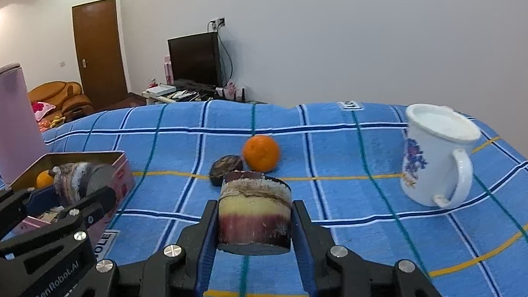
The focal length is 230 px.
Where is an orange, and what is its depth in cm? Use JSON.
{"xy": [260, 151], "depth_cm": 29.0}
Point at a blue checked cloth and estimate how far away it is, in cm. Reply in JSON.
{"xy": [159, 136], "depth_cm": 35.0}
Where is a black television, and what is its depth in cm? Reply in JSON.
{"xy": [194, 54], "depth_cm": 182.2}
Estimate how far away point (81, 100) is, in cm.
260.7
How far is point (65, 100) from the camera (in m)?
2.605
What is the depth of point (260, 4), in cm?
135.0
